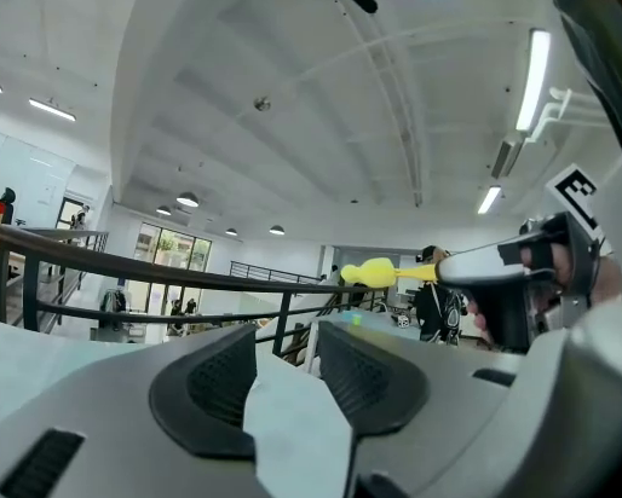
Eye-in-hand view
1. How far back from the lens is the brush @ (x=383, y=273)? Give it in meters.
0.184m
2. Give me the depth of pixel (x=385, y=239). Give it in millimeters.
4967mm
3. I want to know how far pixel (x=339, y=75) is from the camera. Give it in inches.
71.1in
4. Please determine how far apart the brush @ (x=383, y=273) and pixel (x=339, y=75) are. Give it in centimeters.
282.0cm
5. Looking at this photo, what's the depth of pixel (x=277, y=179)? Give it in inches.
183.0in
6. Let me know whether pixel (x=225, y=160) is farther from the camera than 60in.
Yes
